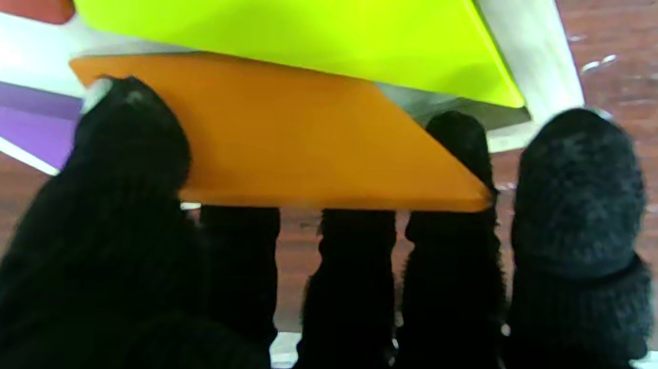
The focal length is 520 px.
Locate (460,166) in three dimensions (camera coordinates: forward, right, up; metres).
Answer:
(0.108, 0.027, 0.004)

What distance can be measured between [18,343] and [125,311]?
0.50 inches

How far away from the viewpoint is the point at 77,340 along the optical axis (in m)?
0.058

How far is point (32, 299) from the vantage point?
0.217 feet

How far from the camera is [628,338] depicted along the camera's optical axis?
0.299ft

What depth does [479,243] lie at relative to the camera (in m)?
0.129

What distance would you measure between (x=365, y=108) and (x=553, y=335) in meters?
0.058

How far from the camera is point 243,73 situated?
0.381 ft

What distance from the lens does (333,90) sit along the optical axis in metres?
0.114

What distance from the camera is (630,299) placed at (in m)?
0.089

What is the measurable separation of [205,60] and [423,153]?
53 mm

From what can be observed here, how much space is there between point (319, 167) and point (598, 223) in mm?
49

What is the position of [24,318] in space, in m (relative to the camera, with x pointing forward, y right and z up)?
(0.064, -0.039, -0.017)

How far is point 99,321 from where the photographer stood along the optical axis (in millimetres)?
63

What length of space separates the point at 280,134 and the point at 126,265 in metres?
0.045

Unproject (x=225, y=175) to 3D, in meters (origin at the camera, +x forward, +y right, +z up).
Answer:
(0.099, -0.020, 0.002)

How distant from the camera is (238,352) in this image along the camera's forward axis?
0.061 meters
